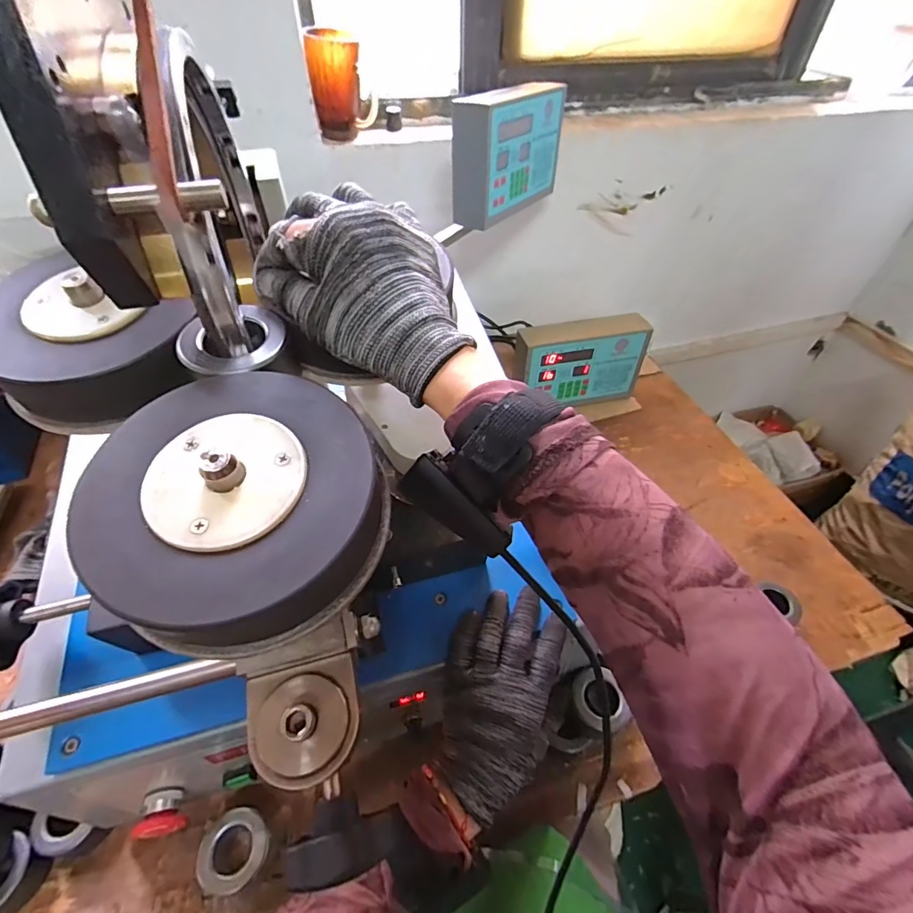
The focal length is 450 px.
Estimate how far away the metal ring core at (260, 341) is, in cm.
26.3
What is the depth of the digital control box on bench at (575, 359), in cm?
81.6
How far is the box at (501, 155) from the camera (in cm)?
68.6
